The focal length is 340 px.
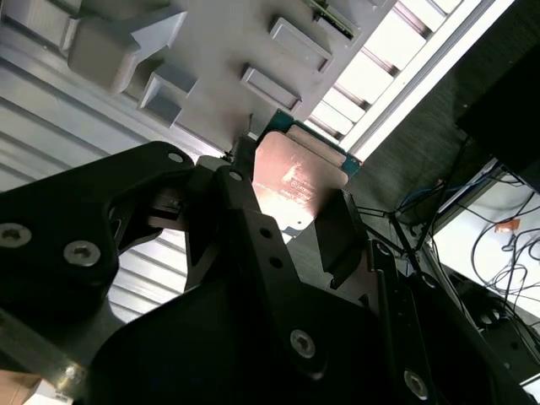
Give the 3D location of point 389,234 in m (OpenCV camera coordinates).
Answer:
(0.492, 0.136, 1.361)

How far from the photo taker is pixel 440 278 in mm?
1143

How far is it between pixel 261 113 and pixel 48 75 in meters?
0.21

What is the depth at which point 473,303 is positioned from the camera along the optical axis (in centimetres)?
166.4

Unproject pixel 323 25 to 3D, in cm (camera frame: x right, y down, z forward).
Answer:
(4.4, -13.9, 26.4)

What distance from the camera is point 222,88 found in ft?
1.03

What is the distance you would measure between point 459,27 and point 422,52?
3.5 centimetres

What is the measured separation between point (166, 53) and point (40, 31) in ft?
0.37

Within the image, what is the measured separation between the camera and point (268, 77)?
12.04 inches

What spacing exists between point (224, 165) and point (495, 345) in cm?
205.4

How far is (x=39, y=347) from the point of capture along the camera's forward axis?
0.182 feet

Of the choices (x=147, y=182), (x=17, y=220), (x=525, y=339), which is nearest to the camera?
(x=17, y=220)

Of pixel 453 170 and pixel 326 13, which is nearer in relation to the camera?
pixel 326 13

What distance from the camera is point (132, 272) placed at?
467 mm

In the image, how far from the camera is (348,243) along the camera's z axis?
0.13 metres

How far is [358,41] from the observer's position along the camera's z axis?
0.950ft

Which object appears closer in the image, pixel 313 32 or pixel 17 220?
pixel 17 220

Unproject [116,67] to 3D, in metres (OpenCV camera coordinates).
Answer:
(-0.079, -0.069, 0.172)

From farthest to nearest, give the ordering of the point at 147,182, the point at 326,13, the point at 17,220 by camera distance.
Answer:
the point at 326,13
the point at 147,182
the point at 17,220

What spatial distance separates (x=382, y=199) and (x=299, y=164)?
1.35 meters

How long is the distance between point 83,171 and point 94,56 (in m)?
0.12

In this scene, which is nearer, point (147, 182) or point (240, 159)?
point (147, 182)

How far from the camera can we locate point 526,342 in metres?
1.56
